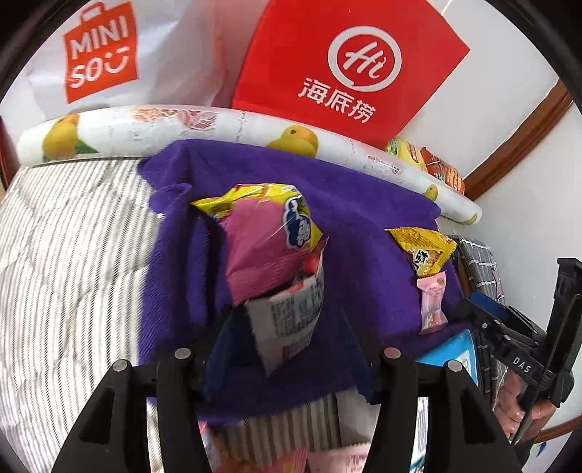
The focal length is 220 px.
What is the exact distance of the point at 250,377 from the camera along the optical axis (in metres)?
0.12

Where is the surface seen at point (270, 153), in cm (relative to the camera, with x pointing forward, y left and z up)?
(19.6, 1.5, 9.3)

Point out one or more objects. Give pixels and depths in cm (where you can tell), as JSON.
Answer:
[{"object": "red paper bag", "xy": [346, 69], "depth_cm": 17.1}, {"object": "purple towel", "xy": [346, 204], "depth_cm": 24.2}, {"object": "white MINISO bag", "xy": [102, 62]}, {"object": "white printed snack packet", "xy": [287, 317], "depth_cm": 11.2}]

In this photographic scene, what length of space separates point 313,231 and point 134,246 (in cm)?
13.8

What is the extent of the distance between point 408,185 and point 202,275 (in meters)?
0.29

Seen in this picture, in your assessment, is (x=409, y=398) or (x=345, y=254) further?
(x=345, y=254)

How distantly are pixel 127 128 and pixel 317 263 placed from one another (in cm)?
19.5

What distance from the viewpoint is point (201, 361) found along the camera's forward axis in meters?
0.07

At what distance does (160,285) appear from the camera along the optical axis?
105mm

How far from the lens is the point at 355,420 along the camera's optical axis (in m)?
0.12

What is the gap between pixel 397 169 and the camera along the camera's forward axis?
0.26m

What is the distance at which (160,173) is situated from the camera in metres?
0.16

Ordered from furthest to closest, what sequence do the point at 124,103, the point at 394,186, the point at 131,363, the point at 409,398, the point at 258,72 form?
the point at 394,186, the point at 258,72, the point at 124,103, the point at 131,363, the point at 409,398

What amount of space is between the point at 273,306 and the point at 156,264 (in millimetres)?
68

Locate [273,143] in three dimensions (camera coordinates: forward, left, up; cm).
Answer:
(19.4, 1.2, 10.3)

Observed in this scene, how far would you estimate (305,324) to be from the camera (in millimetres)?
121

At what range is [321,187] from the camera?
8.96 inches

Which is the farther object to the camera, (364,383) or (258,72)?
(258,72)
